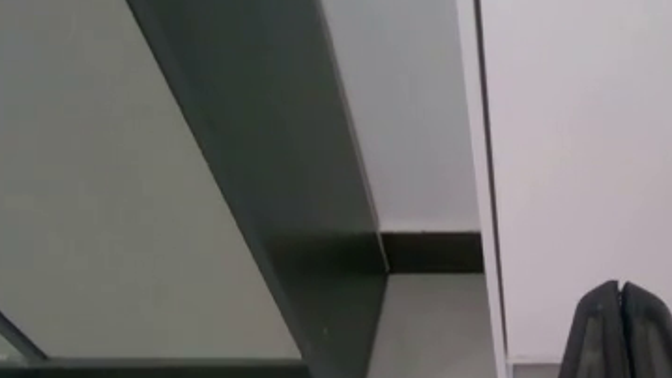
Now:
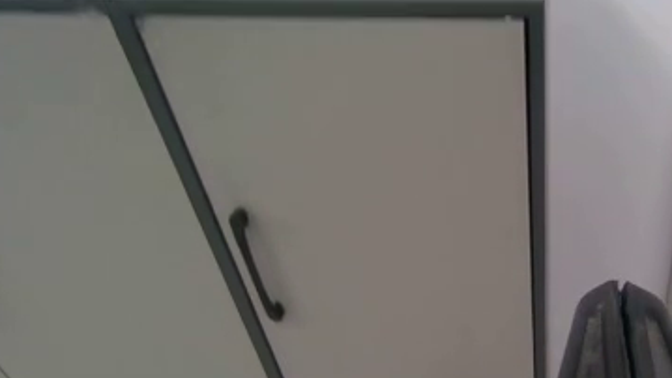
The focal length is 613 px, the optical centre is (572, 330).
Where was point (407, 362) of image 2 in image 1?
out of view
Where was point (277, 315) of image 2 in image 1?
out of view
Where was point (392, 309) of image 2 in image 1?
out of view
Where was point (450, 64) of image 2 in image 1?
out of view
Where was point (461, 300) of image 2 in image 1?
out of view
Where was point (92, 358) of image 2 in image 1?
out of view
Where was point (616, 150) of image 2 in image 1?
out of view
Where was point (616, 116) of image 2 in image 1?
out of view
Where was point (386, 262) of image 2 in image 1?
out of view
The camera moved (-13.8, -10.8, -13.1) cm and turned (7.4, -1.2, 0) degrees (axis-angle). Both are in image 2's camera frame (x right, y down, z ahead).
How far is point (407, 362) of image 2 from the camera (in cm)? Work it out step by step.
Match in image 1: out of view, so can't triangulate
Estimated depth ≈ 37.5 cm
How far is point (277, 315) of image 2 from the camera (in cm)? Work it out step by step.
Match in image 1: out of view, so can't triangulate
Estimated depth ≈ 34.5 cm
